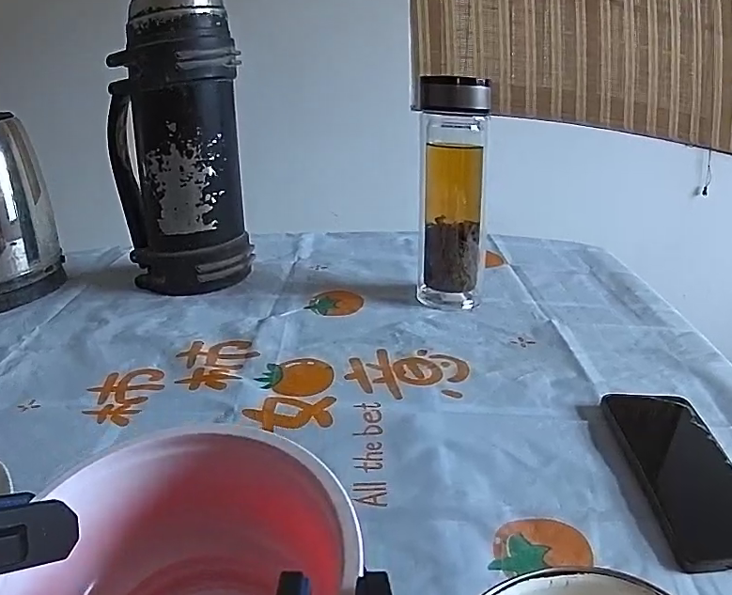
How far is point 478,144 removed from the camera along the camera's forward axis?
502 mm

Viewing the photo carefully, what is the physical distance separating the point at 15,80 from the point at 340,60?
3.780 feet

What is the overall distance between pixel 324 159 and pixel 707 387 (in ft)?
5.098

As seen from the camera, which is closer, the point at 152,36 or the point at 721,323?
the point at 152,36

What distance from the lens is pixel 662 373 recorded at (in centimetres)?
43.4

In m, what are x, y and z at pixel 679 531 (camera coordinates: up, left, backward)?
(-0.113, -0.171, -0.257)

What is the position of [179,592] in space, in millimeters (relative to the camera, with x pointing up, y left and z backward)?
(-94, 61, -162)

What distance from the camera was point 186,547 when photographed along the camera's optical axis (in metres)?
0.171

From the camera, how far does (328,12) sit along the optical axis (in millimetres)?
1659

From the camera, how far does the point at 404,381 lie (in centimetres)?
41.1

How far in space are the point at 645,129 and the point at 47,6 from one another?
6.687 ft

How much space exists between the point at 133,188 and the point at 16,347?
21.4cm

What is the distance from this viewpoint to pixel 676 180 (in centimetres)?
177.5

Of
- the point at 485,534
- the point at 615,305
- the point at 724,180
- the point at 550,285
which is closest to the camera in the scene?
the point at 485,534

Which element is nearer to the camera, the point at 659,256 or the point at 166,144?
the point at 166,144

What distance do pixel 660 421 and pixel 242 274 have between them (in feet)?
1.441

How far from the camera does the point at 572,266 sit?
694 millimetres

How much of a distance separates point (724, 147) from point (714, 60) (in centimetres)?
31.1

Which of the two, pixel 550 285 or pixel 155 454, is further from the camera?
pixel 550 285

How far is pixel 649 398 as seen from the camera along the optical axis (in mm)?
379

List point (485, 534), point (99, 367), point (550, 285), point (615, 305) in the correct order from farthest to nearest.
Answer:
point (550, 285) > point (615, 305) > point (99, 367) > point (485, 534)

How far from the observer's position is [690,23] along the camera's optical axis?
1.586m

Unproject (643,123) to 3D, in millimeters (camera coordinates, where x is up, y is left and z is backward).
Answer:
(630, -918, -1731)
